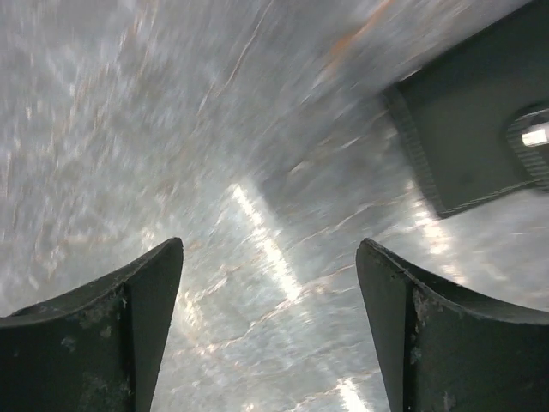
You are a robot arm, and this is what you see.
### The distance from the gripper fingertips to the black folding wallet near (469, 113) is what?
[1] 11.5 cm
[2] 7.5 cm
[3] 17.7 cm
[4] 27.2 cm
1

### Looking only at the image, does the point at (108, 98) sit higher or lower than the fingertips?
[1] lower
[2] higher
2

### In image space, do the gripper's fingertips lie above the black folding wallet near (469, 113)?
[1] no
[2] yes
1

